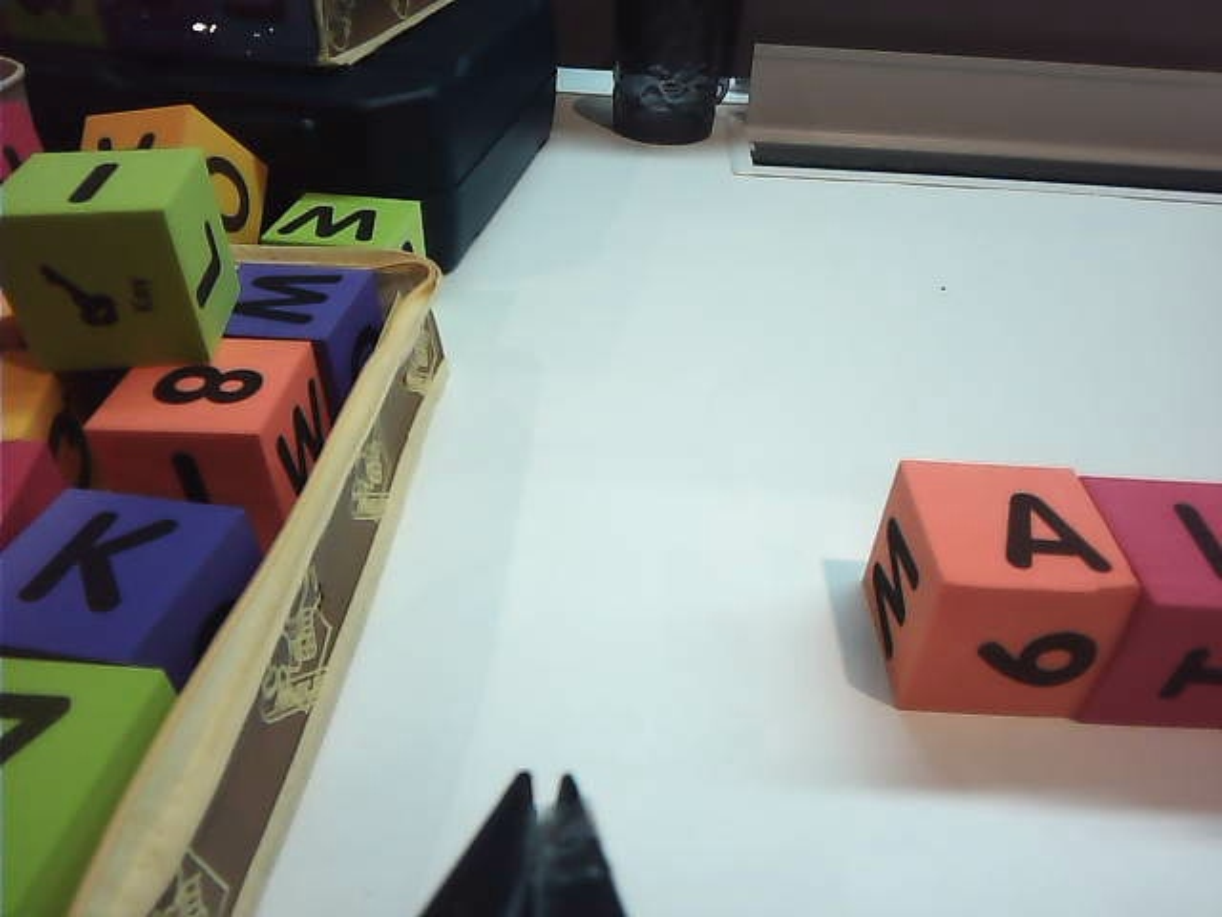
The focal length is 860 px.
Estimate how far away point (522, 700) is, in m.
0.250
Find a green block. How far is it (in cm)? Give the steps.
Position in the image: (121, 258)
Endpoints: (113, 151), (124, 367)
Size in the image = √((124 − 113)² + (367 − 151)²) = 216 px
Actual size ≈ 6.8 cm
Depth = focal length × actual size ÷ size in the image = 860 × 6.8 ÷ 216 = 27.1 cm
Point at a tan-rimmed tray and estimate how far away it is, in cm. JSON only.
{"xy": [325, 574], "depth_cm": 24.7}
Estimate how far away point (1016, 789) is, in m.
0.233
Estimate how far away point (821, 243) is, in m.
0.509
